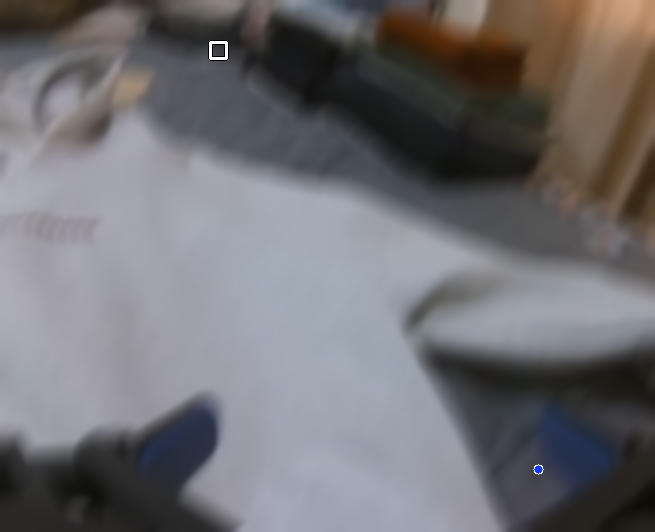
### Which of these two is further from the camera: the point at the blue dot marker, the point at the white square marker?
point at the white square marker

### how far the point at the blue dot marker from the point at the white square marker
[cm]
127.6

